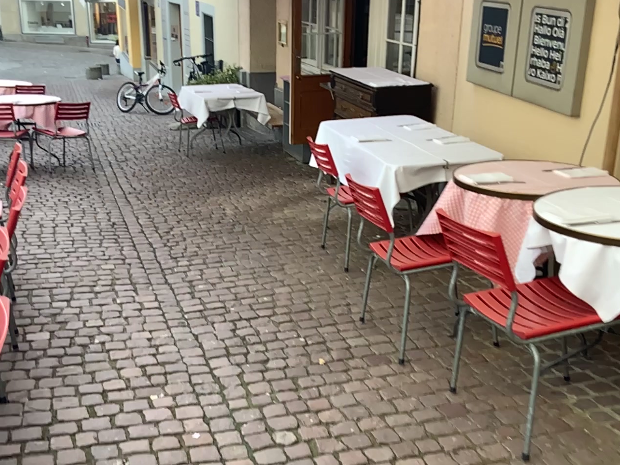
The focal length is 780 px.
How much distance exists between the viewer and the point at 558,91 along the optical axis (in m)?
4.72

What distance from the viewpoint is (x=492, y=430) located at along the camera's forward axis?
2.78 m

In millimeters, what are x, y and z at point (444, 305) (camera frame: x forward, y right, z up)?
(4036, 691, -375)

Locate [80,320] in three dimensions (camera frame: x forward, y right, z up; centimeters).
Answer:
(386, -114, -44)

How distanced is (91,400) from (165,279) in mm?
1561

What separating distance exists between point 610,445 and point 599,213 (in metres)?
0.79

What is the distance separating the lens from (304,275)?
4556 mm

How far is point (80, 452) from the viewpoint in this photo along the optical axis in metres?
2.62

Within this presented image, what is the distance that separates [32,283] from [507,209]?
270 centimetres

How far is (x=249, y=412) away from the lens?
294 cm

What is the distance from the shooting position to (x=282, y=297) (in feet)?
13.8

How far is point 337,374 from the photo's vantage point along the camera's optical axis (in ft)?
10.7

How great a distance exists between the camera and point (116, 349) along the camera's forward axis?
3.52 meters

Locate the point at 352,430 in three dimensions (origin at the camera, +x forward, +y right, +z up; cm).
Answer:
(279, 15, -71)

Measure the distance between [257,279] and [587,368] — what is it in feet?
6.37

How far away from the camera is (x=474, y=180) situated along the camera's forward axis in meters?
3.44
